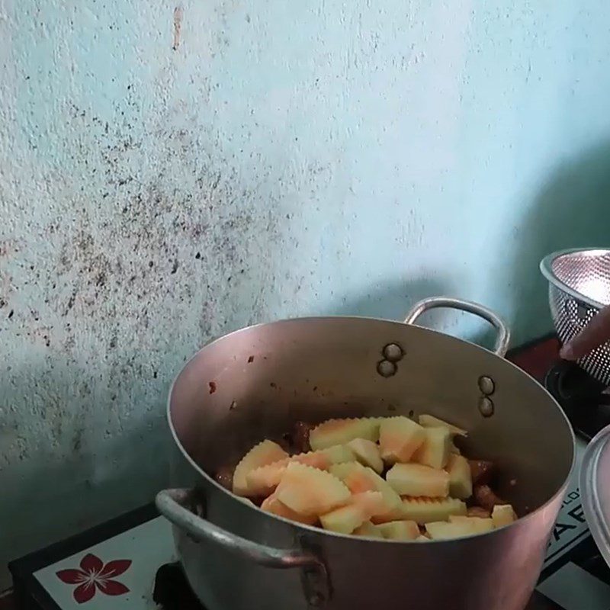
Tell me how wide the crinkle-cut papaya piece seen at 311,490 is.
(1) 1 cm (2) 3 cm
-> (2) 3 cm
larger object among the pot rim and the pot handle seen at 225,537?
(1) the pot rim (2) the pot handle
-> (1) the pot rim
